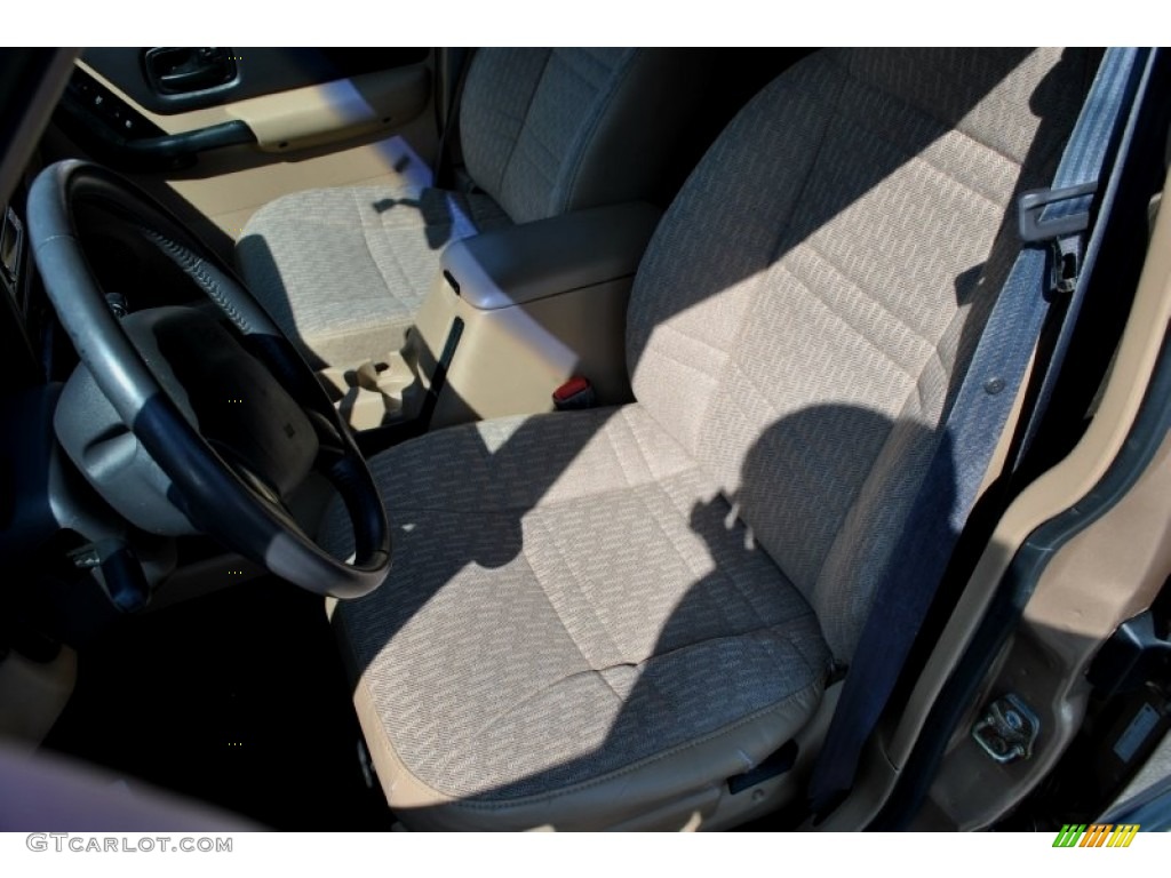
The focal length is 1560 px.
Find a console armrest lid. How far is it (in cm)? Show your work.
Pixel: (550, 255)
Endpoints: (449, 281), (655, 225)
Size in the image = sqrt((655 - 449)^2 + (281 - 225)^2) = 213 px
Real size: about 22.5 cm
Depth = focal length * real size / size in the image = 1560 * 22.5 / 213 = 164.8 cm
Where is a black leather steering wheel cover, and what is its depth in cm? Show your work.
Pixel: (164, 417)
Endpoints: (38, 178), (357, 596)
Size in the image = sqrt((357 - 38)^2 + (596 - 178)^2) = 526 px
Real size: about 38.9 cm
Depth = focal length * real size / size in the image = 1560 * 38.9 / 526 = 115.4 cm
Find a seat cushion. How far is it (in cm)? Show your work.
Pixel: (568, 627)
Endpoints: (340, 605), (825, 662)
Size in the image = sqrt((825 - 340)^2 + (662 - 605)^2) = 488 px
Real size: about 44.0 cm
Depth = focal length * real size / size in the image = 1560 * 44.0 / 488 = 140.7 cm
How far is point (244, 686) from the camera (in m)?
1.668
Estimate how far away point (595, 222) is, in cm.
169.8
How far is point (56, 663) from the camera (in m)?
1.305
